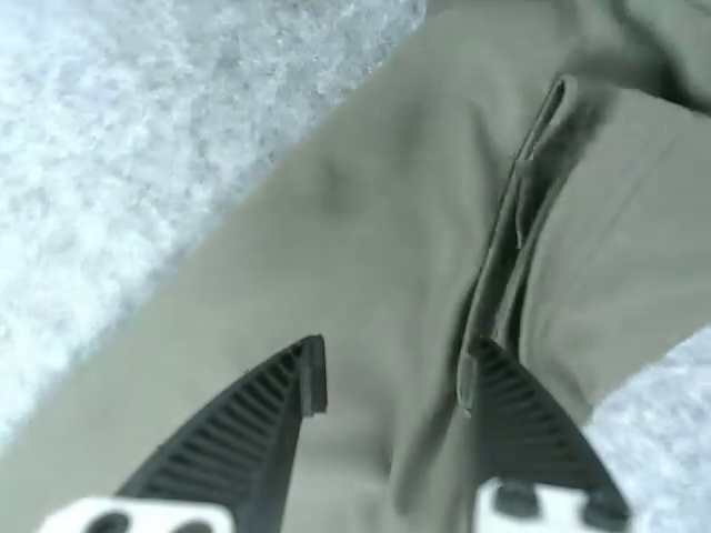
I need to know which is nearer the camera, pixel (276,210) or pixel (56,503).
pixel (276,210)
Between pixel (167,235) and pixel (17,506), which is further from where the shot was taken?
pixel (17,506)
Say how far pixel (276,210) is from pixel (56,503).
159 mm
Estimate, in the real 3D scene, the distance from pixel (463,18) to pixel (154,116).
100 mm
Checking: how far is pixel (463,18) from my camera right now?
148 mm
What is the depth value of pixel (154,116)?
161 mm
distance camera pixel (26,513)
212 mm
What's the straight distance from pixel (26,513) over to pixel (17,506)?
5 mm
